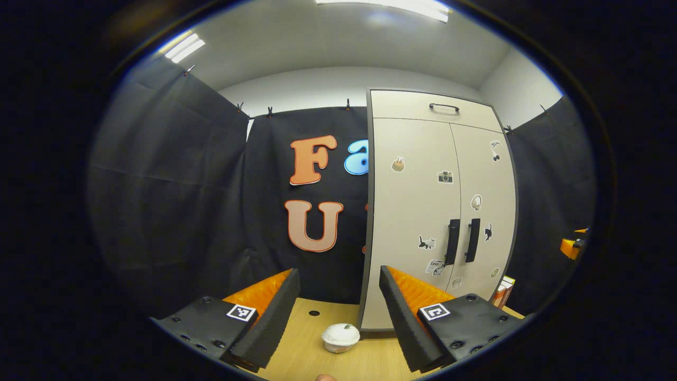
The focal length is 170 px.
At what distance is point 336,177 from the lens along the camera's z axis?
0.969 meters

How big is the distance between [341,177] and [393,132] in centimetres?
53.8

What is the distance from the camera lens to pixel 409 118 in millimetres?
450

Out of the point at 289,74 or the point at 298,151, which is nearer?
the point at 298,151

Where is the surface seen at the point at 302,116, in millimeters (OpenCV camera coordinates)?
(-242, -589, 1032)

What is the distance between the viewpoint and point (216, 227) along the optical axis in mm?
682

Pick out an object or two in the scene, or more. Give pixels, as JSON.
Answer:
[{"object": "white cup", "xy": [340, 337]}]

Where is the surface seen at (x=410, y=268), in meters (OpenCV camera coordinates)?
(0.216, 0.255, 0.422)

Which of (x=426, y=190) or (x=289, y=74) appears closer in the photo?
(x=426, y=190)

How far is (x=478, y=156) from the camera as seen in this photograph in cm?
39.5

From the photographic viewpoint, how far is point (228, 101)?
0.722 m

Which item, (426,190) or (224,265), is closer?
(426,190)

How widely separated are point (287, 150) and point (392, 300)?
1.053 m

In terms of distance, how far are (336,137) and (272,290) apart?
1.008 metres

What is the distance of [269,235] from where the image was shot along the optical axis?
970 millimetres

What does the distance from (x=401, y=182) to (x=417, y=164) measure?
0.248ft

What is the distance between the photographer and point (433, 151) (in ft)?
1.402

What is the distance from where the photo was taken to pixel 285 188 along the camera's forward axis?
996 mm
